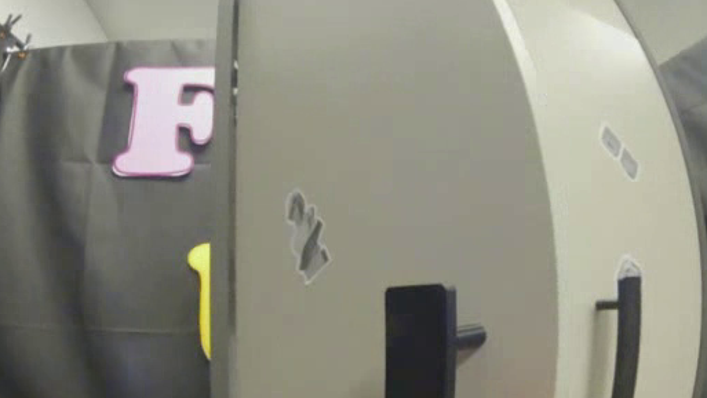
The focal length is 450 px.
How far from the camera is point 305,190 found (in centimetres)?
28.1

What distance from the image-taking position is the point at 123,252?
0.80 m

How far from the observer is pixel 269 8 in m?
0.36

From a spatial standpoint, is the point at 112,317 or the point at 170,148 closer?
the point at 112,317

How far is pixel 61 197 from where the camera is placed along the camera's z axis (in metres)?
0.81

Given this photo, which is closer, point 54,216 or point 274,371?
point 274,371

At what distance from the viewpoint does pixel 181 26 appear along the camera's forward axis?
9.322 feet

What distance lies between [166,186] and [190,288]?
26.4 centimetres

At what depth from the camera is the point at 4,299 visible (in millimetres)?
675

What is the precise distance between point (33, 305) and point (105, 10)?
2737mm

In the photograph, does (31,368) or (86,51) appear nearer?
(31,368)

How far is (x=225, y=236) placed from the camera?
0.34m

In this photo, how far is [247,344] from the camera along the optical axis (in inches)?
11.97

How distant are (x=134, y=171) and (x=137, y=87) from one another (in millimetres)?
273

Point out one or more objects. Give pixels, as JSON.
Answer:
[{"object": "black handle", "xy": [419, 375]}]

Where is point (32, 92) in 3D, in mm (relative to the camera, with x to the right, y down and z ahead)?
(-807, -347, 896)

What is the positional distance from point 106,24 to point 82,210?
8.666 feet

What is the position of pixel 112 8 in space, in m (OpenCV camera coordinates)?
(-1.570, -1.579, 2.485)
